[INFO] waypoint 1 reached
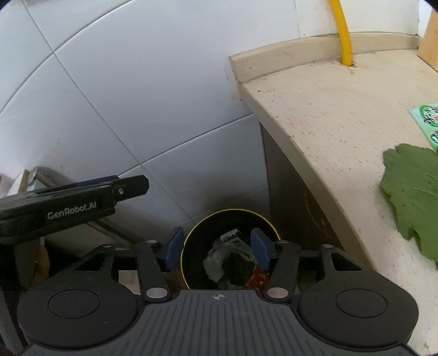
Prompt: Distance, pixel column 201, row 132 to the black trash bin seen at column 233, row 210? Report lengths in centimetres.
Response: roughly 21.1 centimeters

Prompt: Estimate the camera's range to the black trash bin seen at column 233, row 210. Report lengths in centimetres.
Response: roughly 47.7 centimeters

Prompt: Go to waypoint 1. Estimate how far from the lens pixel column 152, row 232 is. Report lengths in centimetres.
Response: roughly 54.1 centimeters

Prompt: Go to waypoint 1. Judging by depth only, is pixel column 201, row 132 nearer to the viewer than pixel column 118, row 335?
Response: no

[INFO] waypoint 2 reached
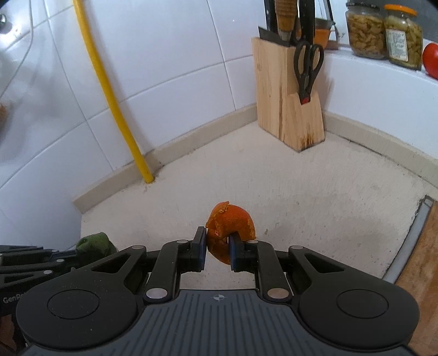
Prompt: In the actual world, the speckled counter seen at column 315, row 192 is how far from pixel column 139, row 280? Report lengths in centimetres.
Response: roughly 27.8 centimeters

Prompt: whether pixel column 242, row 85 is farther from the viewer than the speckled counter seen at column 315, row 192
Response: yes

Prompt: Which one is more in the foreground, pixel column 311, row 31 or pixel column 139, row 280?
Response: pixel column 139, row 280

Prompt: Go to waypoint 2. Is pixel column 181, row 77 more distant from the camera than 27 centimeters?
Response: yes

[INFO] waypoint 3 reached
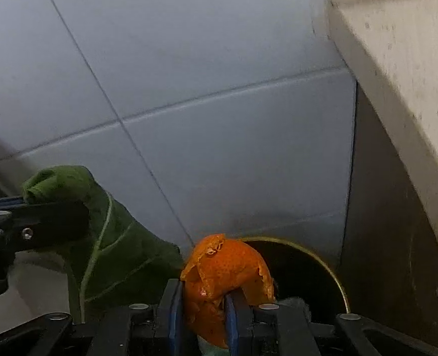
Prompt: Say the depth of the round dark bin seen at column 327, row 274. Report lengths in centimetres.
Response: roughly 40.8 centimeters

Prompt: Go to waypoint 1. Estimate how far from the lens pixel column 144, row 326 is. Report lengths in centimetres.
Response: roughly 4.2 centimeters

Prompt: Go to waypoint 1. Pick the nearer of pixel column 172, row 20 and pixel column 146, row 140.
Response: pixel column 172, row 20

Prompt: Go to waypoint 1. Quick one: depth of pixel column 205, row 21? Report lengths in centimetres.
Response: roughly 19.7 centimeters

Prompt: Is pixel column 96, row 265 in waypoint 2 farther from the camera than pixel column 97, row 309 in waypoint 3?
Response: no

